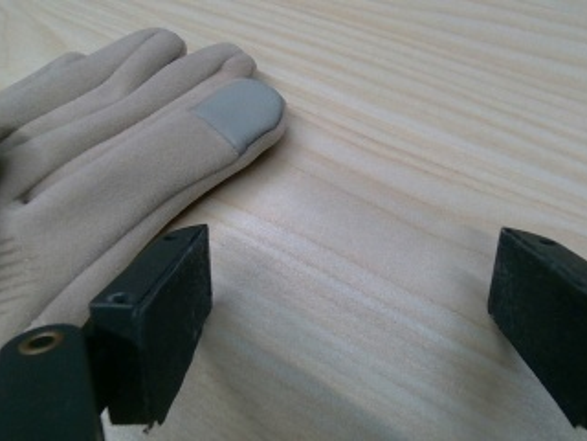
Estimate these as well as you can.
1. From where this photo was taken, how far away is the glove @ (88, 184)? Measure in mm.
109 millimeters
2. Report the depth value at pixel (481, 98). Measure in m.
0.139 meters
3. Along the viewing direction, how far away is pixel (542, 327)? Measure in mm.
71 millimeters
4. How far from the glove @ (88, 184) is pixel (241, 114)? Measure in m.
0.046 meters
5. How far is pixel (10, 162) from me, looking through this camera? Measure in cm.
11.8 centimeters
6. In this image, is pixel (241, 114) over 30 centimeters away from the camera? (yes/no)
no
